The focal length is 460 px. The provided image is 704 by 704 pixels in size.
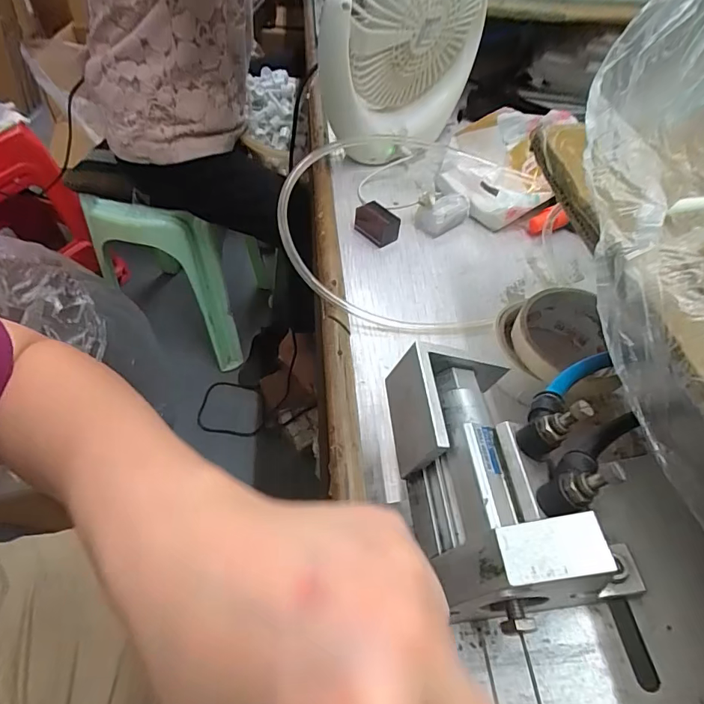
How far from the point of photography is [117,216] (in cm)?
89.6

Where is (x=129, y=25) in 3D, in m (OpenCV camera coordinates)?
(-0.334, -0.490, 0.690)

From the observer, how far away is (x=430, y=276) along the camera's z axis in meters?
0.414

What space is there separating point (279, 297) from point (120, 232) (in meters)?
0.568

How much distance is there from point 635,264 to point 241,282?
1.347 metres

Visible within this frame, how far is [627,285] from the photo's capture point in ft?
0.616

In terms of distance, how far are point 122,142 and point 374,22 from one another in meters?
0.565

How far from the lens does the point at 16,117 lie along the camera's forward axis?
104.1cm

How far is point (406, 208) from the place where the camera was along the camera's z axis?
1.464ft

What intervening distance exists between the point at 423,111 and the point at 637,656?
1.728ft

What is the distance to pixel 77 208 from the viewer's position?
1170mm

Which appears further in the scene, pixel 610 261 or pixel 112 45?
pixel 112 45

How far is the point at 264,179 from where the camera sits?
29.60 inches

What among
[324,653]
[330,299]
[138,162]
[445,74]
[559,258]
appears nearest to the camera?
[324,653]

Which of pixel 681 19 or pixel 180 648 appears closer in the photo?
pixel 180 648

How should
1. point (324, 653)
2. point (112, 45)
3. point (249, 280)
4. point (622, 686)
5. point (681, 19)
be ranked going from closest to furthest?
point (324, 653), point (622, 686), point (681, 19), point (112, 45), point (249, 280)

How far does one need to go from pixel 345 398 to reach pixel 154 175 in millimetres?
718

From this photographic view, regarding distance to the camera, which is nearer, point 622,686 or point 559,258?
point 622,686

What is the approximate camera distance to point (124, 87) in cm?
73.4

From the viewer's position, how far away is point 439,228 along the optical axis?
439 millimetres

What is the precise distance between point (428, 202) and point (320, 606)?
1.277 feet

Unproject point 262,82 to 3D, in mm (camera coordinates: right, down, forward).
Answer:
(-176, -531, 903)

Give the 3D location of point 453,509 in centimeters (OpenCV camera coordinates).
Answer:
(4.4, 6.8, 19.9)
